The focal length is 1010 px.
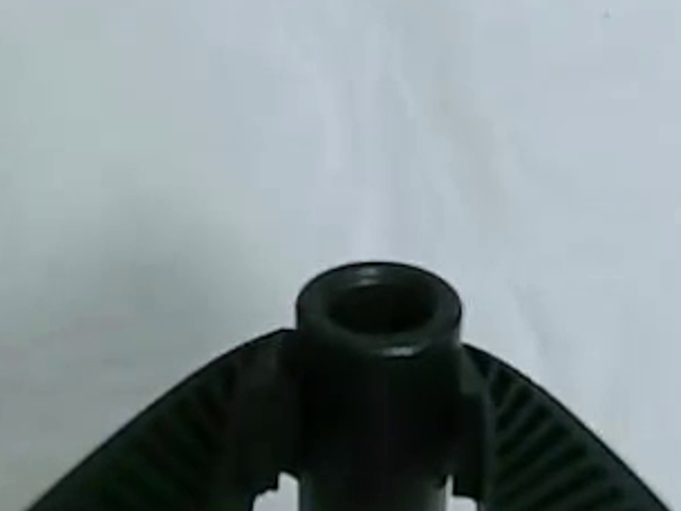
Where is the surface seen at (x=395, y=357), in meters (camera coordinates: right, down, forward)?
(0.006, 0.012, 0.119)

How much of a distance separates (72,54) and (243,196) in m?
0.044

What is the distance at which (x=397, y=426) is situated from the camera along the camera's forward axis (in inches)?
4.87

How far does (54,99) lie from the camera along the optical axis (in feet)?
0.649

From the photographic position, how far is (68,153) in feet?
0.644

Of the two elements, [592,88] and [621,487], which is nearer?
[621,487]

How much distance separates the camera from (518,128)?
0.616 ft

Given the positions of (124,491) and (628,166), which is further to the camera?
(628,166)

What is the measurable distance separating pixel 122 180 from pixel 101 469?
3.85 inches

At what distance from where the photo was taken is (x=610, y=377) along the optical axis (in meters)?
0.182

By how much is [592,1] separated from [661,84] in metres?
0.021

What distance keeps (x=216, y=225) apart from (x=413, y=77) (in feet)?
0.153

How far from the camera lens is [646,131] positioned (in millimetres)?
185

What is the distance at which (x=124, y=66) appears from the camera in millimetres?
197

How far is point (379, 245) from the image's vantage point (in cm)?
18.9

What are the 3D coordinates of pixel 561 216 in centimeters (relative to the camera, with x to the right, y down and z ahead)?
(4.1, -0.7, 18.5)
